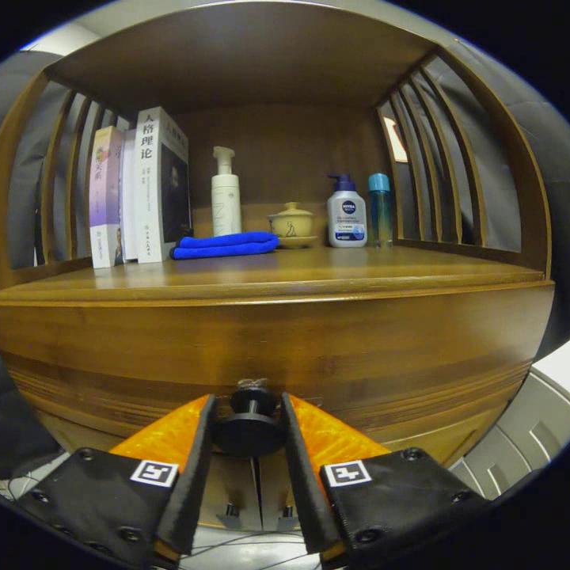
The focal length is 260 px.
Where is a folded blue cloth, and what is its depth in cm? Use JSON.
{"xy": [226, 245], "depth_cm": 32.4}
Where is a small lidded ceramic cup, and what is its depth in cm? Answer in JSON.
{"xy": [293, 225], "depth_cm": 37.9}
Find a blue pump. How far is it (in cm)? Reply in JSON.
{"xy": [347, 214], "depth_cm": 37.2}
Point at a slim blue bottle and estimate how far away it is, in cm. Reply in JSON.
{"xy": [379, 210], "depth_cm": 36.8}
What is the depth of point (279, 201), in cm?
46.2
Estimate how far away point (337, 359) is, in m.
0.141
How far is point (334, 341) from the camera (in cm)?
13.8
